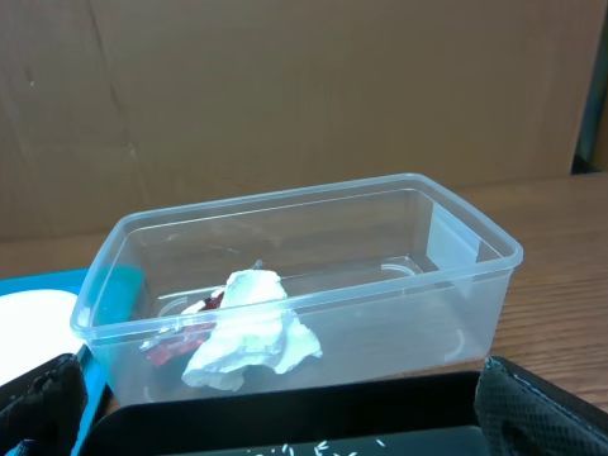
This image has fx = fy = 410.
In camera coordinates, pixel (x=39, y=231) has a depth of 60.1cm.
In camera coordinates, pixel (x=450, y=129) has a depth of 61.4cm.
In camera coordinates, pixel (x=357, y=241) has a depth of 46.1cm.
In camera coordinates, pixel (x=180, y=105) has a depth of 54.7cm.
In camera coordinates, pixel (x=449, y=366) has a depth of 33.5cm.
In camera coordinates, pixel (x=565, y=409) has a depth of 7.0cm.
